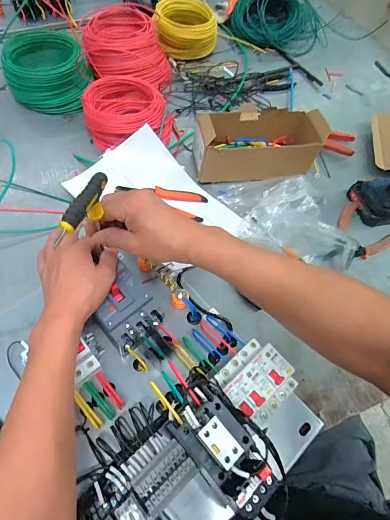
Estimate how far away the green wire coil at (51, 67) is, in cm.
73.6
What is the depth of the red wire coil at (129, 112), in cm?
70.4
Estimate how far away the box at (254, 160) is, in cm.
66.0
